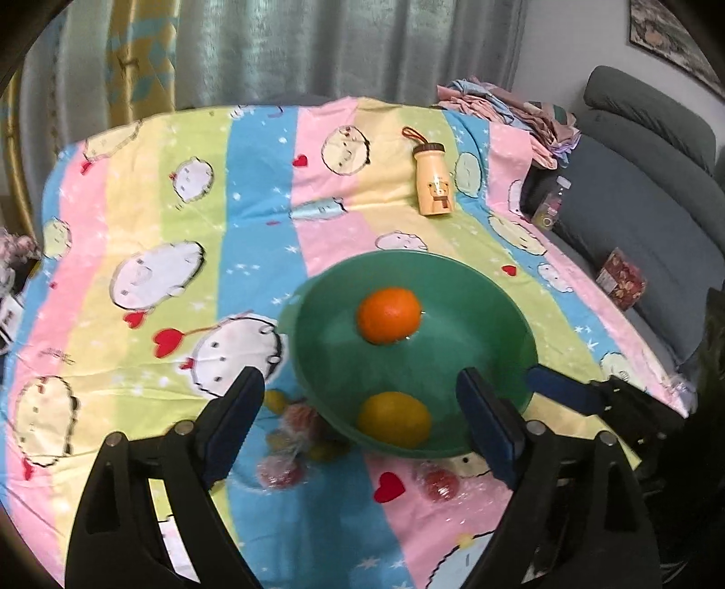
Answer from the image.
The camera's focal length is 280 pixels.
Judging by eye, the green bowl is 11.3 inches from the camera.
In the real scene, the green bowl @ x=471, y=324 and the orange @ x=389, y=316 are separated by 3.9 inches, point to point.
Seen from the camera, the orange @ x=389, y=316 lies at a depth of 10.1 inches.
